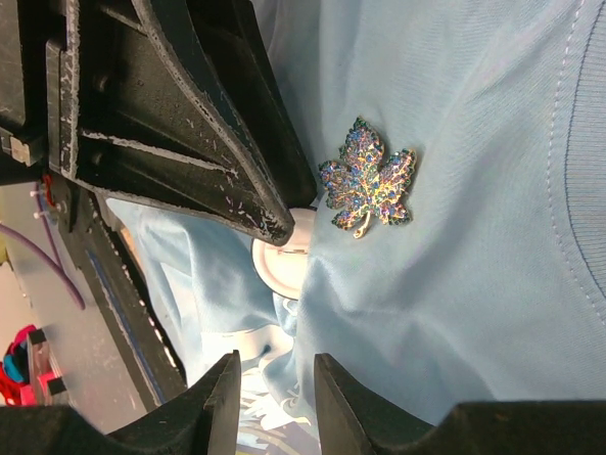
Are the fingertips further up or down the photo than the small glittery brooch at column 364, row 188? down
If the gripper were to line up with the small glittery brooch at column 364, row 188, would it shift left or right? right
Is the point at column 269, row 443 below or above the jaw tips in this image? below
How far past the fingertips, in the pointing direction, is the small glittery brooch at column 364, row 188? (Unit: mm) ~47 millimeters
